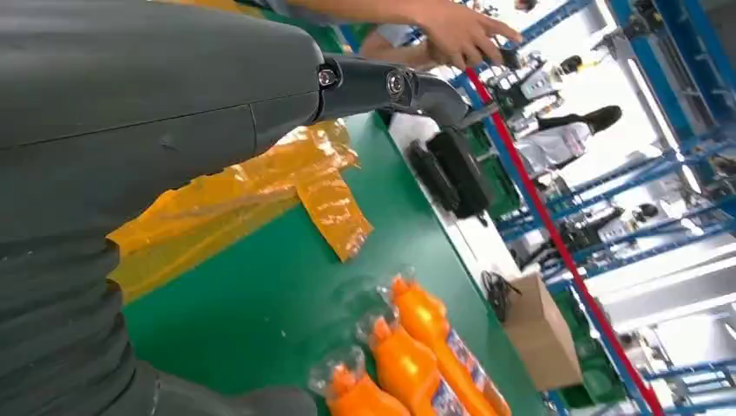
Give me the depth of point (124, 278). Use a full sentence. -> From the lens, point (124, 278) is about 27.0cm away.
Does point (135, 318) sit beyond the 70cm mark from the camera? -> No
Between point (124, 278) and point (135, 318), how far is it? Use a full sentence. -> Point (135, 318) and point (124, 278) are 3.1cm apart.
